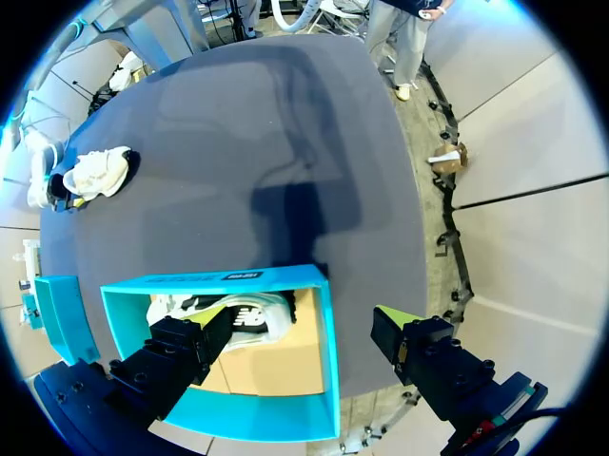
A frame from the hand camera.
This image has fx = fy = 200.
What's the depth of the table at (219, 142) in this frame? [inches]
Approx. 14.0 in
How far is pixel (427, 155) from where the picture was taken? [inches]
Approx. 47.4 in
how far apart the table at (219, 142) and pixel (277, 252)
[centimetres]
Approx. 25.1 cm
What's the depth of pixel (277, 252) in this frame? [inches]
Approx. 13.8 in
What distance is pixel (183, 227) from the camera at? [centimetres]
Approx. 34.6 cm
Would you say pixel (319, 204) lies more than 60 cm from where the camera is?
No
